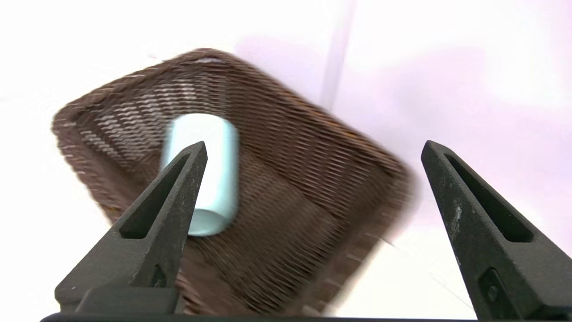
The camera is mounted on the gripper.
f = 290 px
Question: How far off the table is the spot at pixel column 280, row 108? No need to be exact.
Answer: 4 inches

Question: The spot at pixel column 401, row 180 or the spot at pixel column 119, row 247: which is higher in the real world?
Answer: The spot at pixel column 119, row 247

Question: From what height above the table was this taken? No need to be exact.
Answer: 11 inches

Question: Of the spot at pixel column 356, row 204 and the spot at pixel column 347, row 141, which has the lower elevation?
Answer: The spot at pixel column 356, row 204

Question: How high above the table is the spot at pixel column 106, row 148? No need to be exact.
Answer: 2 inches

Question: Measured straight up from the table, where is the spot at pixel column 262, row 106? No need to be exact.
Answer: 3 inches

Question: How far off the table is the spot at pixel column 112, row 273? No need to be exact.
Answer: 8 inches

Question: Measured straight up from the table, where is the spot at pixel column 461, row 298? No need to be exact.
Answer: 0 inches

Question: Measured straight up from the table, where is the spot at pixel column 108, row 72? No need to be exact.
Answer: 0 inches

